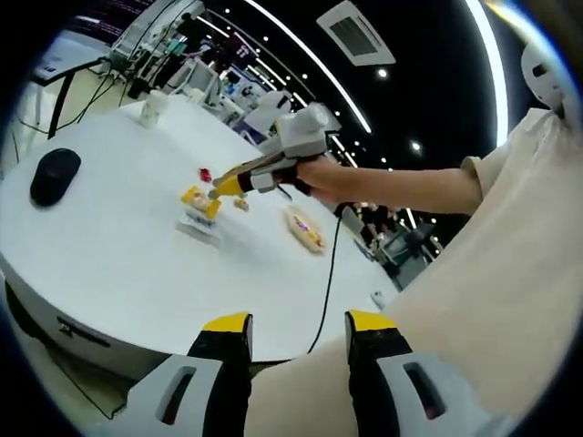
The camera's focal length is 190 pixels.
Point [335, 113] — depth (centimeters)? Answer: about 492.7 centimeters
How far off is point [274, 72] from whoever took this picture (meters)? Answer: about 4.609 meters
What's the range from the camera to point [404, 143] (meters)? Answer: about 3.591 meters
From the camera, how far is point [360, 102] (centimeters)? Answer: about 360.7 centimeters
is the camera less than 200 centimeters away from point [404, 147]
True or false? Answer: false
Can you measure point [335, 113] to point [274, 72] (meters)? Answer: about 2.339 meters
